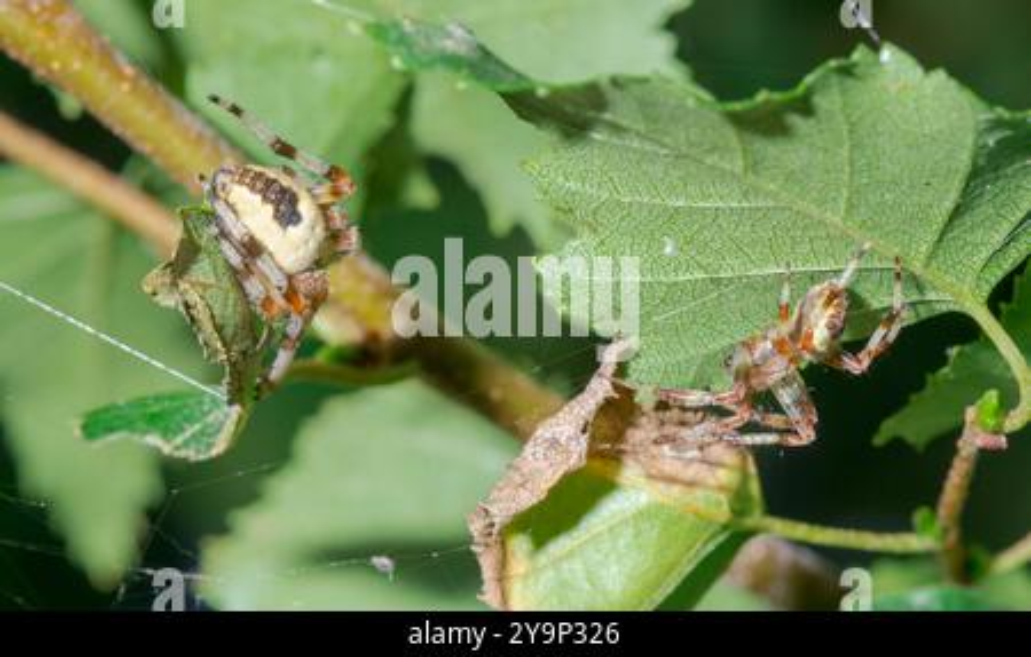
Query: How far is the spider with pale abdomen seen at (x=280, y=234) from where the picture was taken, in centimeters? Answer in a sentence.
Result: The camera sees the spider with pale abdomen seen at (x=280, y=234) at a depth of 16.6 centimeters.
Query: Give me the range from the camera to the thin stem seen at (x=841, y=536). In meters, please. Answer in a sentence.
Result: From where the picture was taken, the thin stem seen at (x=841, y=536) is about 0.176 meters away.
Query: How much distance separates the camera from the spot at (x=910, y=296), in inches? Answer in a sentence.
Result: From where the picture was taken, the spot at (x=910, y=296) is about 6.5 inches away.
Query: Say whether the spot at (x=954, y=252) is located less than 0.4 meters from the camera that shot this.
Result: yes
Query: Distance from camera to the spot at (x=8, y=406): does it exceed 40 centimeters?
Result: no
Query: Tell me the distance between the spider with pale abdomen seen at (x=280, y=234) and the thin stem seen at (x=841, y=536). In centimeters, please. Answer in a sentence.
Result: The 3D distance between the spider with pale abdomen seen at (x=280, y=234) and the thin stem seen at (x=841, y=536) comes to 5.1 centimeters.
